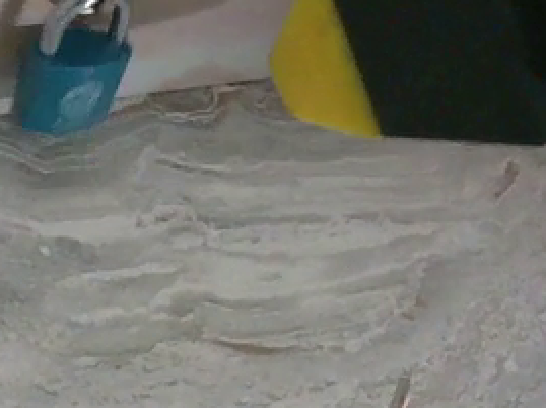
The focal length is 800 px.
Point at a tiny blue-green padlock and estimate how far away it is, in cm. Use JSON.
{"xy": [74, 68], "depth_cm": 17.6}
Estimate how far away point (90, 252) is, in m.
0.204
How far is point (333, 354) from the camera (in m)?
0.229
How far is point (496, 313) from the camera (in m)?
0.270
